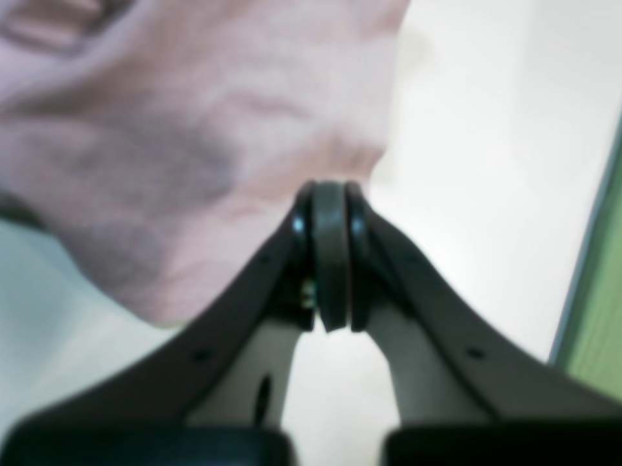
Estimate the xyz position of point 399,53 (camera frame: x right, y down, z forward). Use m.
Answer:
(0.047, -0.096, 0.185)

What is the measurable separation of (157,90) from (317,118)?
0.07m

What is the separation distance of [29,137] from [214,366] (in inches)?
5.77

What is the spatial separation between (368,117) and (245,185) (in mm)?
72

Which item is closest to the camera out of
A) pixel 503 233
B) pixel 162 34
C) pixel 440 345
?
pixel 440 345

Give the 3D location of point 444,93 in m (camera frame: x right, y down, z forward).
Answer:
(0.075, -0.078, 0.193)

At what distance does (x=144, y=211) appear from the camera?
16.5 cm

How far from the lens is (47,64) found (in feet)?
0.48

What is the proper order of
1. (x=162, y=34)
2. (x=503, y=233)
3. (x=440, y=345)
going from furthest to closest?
(x=503, y=233) > (x=162, y=34) > (x=440, y=345)

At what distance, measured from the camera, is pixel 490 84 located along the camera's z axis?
19.9 cm

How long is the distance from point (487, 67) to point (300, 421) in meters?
0.22

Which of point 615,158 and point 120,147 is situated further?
point 615,158

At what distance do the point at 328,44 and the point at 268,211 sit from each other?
86 mm

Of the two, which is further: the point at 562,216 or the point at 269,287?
the point at 562,216

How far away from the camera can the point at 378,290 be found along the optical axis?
0.09 metres

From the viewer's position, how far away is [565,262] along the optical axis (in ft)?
0.73

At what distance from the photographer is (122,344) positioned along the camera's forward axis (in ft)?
0.54

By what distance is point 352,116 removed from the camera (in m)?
0.18

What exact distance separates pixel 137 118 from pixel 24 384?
121mm

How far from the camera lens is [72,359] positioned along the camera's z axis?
161mm

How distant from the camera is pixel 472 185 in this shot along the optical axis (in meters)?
0.20

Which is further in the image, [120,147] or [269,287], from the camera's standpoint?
[120,147]

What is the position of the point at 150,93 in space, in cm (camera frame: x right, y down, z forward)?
(-6.8, -6.0, 15.8)
